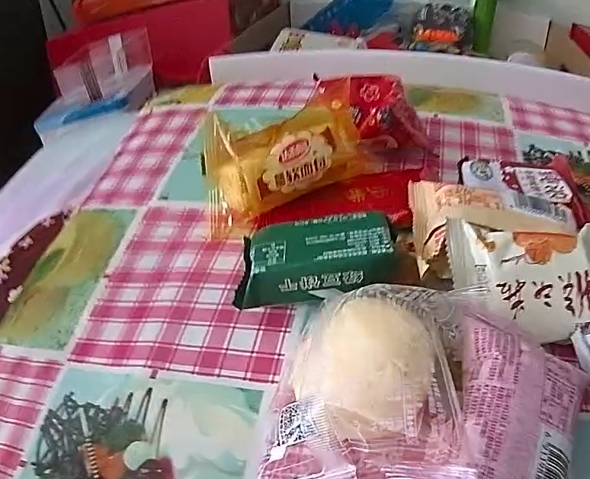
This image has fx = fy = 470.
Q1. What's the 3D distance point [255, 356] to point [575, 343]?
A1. 15 centimeters

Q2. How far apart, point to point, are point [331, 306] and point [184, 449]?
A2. 9 centimeters

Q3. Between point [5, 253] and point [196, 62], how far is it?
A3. 38 centimeters

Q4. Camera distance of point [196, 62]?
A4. 59 centimeters

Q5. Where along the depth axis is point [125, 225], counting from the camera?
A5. 31 centimeters

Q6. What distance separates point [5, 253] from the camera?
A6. 31 centimeters

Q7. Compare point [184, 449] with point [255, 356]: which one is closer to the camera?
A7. point [184, 449]

